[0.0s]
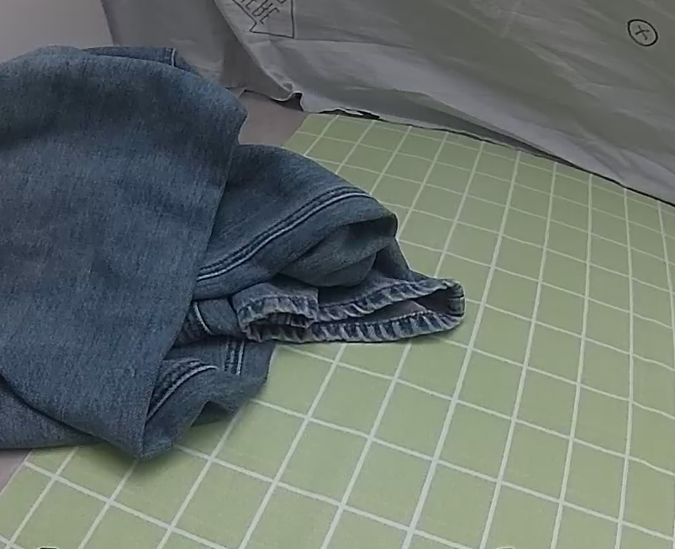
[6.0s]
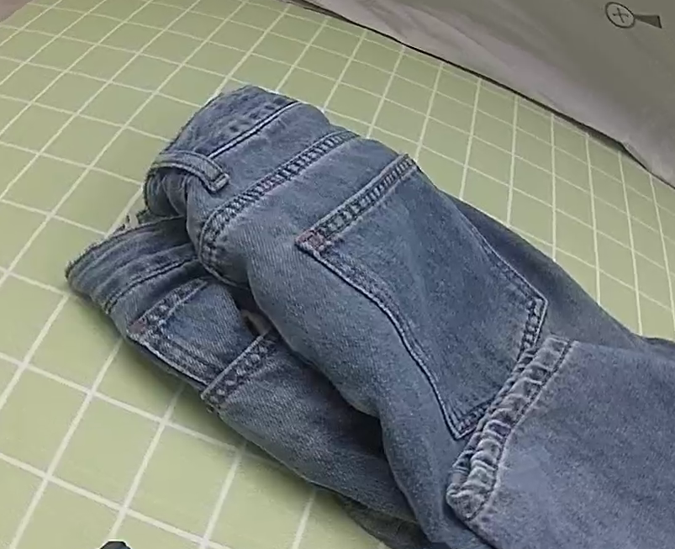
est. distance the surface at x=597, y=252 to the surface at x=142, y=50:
406 millimetres
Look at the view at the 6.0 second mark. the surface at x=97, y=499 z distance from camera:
257 millimetres
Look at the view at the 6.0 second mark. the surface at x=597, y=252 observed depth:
473 millimetres
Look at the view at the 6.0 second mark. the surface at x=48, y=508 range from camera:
248 millimetres
